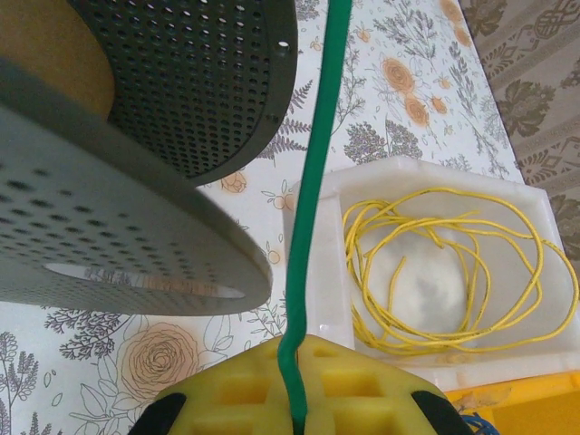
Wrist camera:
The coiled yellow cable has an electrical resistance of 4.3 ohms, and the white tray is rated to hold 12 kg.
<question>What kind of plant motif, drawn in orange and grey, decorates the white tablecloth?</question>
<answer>Flowers</answer>
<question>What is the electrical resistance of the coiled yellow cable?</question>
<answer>4.3 ohms</answer>
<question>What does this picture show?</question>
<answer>A close view over a floral-patterned cloth shows grey perforated gripper jaws, a green strip running down to a yellow part, and a white tray holding a loose coil of yellow cable, with part of an orange-yellow container beside it.</answer>
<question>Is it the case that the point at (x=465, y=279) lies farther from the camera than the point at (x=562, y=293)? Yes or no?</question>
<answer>yes</answer>
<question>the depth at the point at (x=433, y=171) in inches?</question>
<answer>8.2in</answer>
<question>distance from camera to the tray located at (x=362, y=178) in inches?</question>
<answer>8.1in</answer>
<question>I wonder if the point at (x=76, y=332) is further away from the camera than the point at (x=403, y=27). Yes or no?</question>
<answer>no</answer>
